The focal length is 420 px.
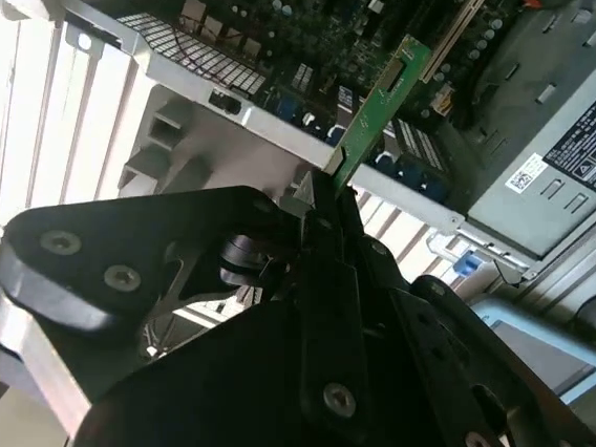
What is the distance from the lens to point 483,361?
10.4 centimetres

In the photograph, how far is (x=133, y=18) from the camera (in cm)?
31.0

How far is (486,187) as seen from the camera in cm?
27.2

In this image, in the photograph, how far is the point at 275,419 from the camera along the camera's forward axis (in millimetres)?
65

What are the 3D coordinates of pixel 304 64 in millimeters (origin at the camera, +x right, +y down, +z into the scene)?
(6, -142, 369)

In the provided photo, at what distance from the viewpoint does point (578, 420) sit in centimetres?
9.1

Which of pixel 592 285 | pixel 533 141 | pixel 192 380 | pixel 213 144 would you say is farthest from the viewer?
pixel 592 285

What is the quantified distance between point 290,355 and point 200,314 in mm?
544

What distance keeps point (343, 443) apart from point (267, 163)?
400mm

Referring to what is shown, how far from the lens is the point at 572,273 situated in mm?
487

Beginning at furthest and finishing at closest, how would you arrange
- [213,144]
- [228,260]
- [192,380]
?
1. [213,144]
2. [228,260]
3. [192,380]

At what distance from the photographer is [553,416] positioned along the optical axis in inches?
3.48

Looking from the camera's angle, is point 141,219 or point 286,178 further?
point 286,178

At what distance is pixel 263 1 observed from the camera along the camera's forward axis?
13.94 inches

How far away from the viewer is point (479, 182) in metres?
0.282

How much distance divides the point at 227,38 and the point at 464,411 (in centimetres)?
35.4

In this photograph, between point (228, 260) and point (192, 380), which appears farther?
point (228, 260)

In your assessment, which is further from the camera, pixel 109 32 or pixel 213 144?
pixel 213 144

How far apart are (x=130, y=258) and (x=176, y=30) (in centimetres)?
30.8

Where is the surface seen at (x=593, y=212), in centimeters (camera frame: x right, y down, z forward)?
(19.1, -0.7, 26.5)

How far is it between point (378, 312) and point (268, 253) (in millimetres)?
33

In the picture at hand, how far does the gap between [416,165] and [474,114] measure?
3.10 inches

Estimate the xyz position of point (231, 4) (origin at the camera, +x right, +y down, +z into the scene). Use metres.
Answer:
(-0.058, -0.190, 0.357)
